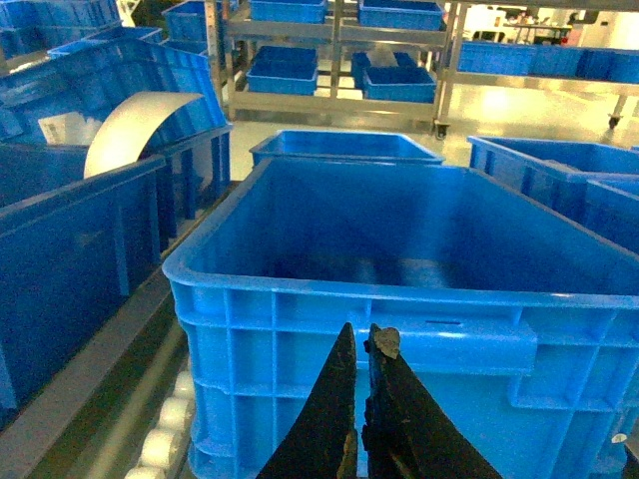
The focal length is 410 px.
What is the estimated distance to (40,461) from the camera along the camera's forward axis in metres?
0.292

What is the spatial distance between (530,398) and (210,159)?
81.3 cm

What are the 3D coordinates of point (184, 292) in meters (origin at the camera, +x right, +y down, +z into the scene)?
(-0.080, 0.024, 0.223)

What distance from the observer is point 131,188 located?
494mm

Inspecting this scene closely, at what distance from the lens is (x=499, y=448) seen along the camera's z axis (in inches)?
10.76

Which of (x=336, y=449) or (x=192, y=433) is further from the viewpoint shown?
(x=192, y=433)

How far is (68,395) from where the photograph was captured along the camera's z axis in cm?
34.4

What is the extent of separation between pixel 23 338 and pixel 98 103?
0.414 meters

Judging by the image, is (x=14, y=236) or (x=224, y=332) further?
(x=14, y=236)

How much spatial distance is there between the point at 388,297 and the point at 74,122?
62.6 centimetres

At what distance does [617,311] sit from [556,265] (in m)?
0.159

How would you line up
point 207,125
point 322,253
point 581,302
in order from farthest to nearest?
point 207,125 → point 322,253 → point 581,302

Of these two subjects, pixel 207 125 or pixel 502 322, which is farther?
pixel 207 125

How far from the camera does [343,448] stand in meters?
0.064

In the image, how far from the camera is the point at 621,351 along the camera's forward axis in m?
0.236

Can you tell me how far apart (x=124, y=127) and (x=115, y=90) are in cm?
10.7

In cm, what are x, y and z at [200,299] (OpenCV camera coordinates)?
(-7.3, 2.9, 22.7)

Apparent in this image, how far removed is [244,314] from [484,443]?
18.5 centimetres

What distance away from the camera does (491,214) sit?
514 mm

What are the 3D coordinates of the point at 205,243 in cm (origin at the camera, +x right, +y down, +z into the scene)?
(-8.3, -0.3, 26.9)

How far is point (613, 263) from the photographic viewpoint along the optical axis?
0.986 feet

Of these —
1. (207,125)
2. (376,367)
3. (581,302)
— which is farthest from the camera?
(207,125)

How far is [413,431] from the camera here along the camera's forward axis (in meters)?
0.066
